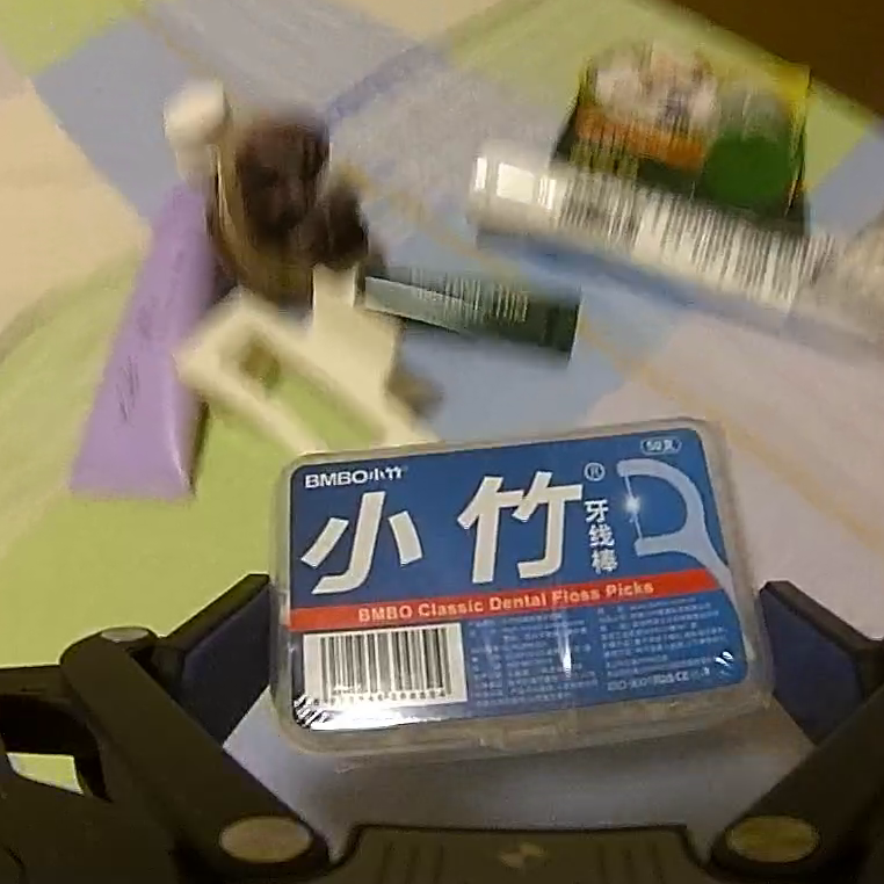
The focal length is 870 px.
1. Which way would a fan aimed from the white tube located at (654,221) at the dark green lip gel push the air, left or right as seen by the camera? Return JSON.
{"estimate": "left"}
2. With a horizontal ruler's zero at the left edge of the photo, which has the smaller reading, the brown scrunchie or the white tube located at (654,221)? Return JSON.
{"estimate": "the brown scrunchie"}
3. Which would be the incorrect pick if the instruction was 'take the one on the left in this view', the dark green lip gel or the purple tube located at (139,371)? Return JSON.
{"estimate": "the dark green lip gel"}
4. If the photo were cut along a vertical line running between the purple tube located at (139,371) and the brown scrunchie, which piece would hold the purple tube located at (139,371), the left or right one? Return JSON.
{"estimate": "left"}
